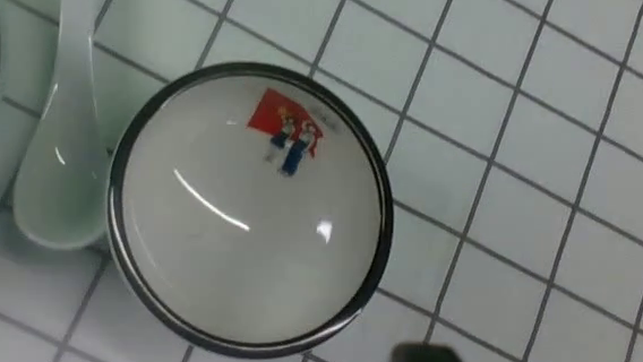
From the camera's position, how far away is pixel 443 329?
46.1 centimetres

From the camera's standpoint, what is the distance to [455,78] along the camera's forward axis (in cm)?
48.8

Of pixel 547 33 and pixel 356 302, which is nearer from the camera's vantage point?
pixel 356 302

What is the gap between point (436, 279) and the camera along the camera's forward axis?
46.5 cm

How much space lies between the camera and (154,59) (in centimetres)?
44.0

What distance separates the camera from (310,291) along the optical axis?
39.8cm

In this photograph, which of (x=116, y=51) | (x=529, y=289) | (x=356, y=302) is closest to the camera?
(x=356, y=302)

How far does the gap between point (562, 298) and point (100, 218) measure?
0.220m

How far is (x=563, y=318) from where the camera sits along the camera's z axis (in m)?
0.483

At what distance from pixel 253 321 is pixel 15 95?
0.137 metres

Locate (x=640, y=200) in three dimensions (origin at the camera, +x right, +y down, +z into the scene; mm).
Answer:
(154, 9, 510)

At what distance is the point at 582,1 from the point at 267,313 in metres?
0.244

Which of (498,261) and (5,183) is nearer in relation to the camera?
(5,183)

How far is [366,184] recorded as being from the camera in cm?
41.0

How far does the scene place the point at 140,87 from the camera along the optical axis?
1.429ft

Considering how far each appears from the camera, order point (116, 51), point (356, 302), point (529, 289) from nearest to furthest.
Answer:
1. point (356, 302)
2. point (116, 51)
3. point (529, 289)

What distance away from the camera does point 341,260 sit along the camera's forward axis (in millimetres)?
405

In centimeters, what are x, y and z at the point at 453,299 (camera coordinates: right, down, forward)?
(5.9, 5.3, 46.6)

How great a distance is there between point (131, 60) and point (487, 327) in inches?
7.80

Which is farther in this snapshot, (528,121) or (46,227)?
(528,121)

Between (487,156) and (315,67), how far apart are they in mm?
92

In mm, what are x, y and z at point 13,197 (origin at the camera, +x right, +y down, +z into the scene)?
(-124, 7, 408)

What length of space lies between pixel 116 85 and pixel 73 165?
4.1 centimetres
